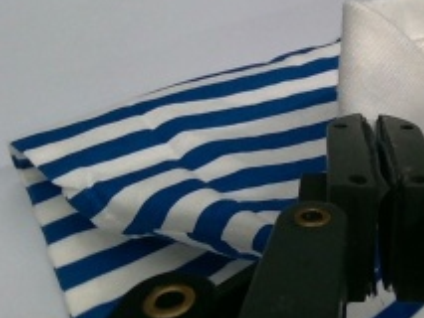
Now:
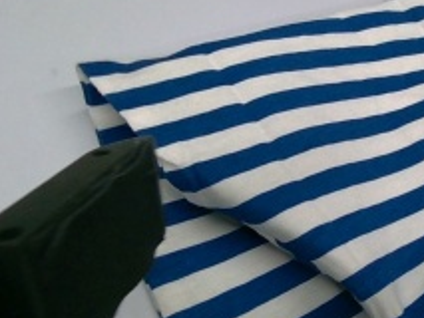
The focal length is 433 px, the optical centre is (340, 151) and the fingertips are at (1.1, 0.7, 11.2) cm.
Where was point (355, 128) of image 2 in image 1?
[275, 139]
